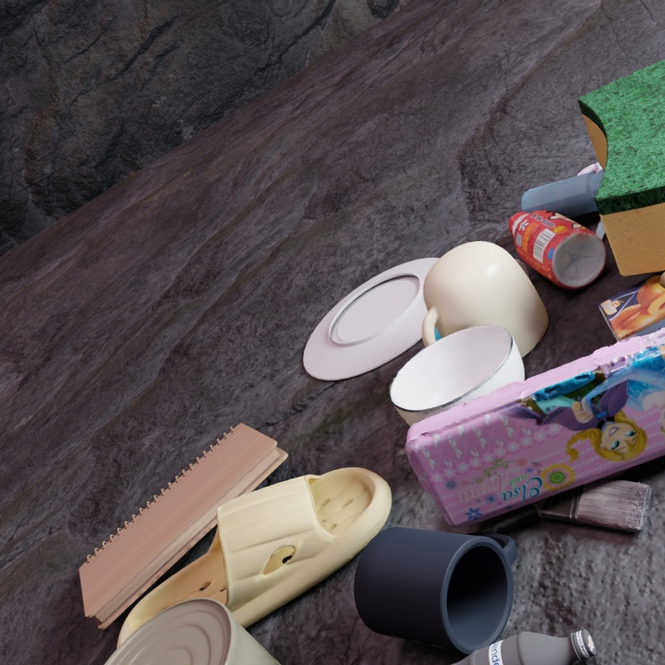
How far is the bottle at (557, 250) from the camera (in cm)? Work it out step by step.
Edges: (509, 219), (601, 272)
Physical size ≈ 10.6 cm
Size in the image = √((601 - 509)² + (272 - 219)²) = 106 px
Focal length ≈ 850 px
Distance from the camera = focal length · physical size / size in the image = 850 · 10.6 / 106 = 85.0 cm
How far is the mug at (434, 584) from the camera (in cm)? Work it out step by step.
Edges: (353, 591), (513, 591)
Physical size ≈ 10.6 cm
Size in the image = 513 - 353 = 160 px
Distance from the camera = focal length · physical size / size in the image = 850 · 10.6 / 160 = 56.3 cm
